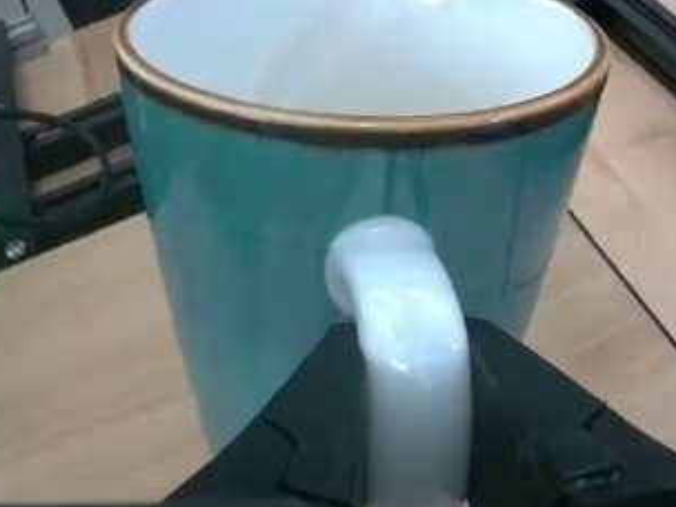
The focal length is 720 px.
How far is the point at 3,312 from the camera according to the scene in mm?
271

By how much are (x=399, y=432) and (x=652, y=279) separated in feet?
0.733

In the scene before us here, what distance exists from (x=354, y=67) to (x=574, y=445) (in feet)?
0.345

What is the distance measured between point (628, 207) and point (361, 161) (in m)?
0.231

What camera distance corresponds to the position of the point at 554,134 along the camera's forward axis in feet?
0.362

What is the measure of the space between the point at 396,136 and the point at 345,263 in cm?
1.9

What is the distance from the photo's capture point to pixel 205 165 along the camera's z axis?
0.362 feet

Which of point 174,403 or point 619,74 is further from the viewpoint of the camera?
point 619,74

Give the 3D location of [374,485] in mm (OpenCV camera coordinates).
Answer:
(5, 29, 91)

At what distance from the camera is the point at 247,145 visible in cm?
10.4

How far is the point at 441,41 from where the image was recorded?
14.9cm

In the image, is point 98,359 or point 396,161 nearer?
point 396,161

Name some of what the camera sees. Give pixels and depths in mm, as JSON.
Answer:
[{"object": "teal-and-white ceramic mug", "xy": [359, 156], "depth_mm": 102}]

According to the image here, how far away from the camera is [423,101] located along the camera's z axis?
0.151m

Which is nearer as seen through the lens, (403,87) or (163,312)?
(403,87)

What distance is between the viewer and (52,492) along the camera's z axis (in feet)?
0.742

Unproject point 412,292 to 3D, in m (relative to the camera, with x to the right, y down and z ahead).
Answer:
(0.010, 0.005, 0.096)

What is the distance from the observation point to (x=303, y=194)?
0.107m
